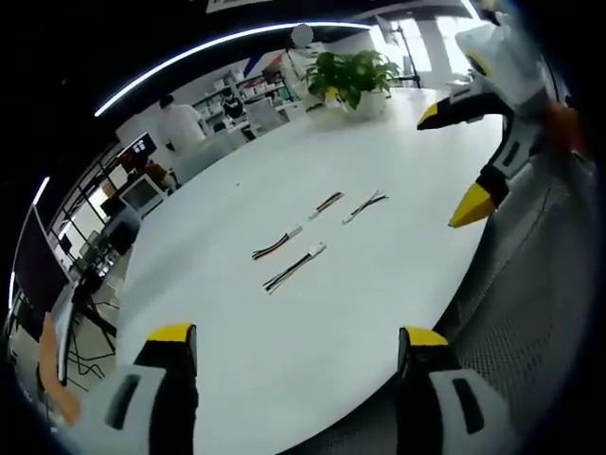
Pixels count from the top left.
<question>Tell me the distance from the viewpoint to the spot at pixel (372, 204).</question>
<answer>About 31.1 centimetres</answer>
<question>Less than 30 centimetres between the lens and the spot at pixel (419, 313)? Yes or no?</question>
<answer>Yes</answer>
<question>How far does the camera sit from the spot at pixel (444, 288)?</question>
<answer>About 17.0 centimetres</answer>
<question>Range to the spot at pixel (377, 336)?</question>
<answer>About 16.7 centimetres</answer>
<question>Pick the nearer of the spot at pixel (343, 160) and the spot at pixel (418, 83).</question>
<answer>The spot at pixel (343, 160)</answer>
